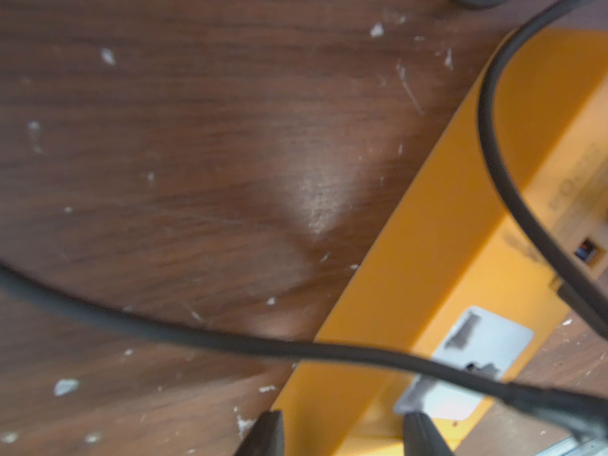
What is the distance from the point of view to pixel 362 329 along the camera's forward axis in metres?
0.10

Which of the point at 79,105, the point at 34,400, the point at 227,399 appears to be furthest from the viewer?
the point at 227,399

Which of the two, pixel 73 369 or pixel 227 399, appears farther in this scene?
pixel 227 399

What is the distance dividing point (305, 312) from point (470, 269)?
0.05 metres

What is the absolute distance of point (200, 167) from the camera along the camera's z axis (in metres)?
0.08

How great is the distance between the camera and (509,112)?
7.8 cm

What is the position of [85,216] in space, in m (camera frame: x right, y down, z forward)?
(-0.044, -0.002, 0.075)

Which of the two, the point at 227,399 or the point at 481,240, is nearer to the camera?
the point at 481,240

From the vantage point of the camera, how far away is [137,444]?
0.10 m

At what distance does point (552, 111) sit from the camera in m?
0.07

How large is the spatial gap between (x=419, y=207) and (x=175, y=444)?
0.322ft

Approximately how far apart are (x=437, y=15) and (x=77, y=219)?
3.65 inches

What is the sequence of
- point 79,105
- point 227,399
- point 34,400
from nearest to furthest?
point 79,105, point 34,400, point 227,399

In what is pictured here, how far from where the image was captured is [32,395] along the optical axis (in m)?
0.09

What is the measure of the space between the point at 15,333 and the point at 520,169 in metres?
0.12

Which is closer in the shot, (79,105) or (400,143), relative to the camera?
(79,105)

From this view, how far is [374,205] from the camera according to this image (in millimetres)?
98

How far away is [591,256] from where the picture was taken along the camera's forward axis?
0.09m

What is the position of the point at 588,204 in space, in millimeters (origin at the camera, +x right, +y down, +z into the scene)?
(71, -5, 78)

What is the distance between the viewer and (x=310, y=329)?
11.0 cm

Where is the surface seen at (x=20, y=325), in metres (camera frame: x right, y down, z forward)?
(-0.060, 0.019, 0.080)

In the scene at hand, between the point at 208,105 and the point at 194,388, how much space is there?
0.244ft

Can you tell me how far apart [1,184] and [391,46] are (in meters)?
0.09
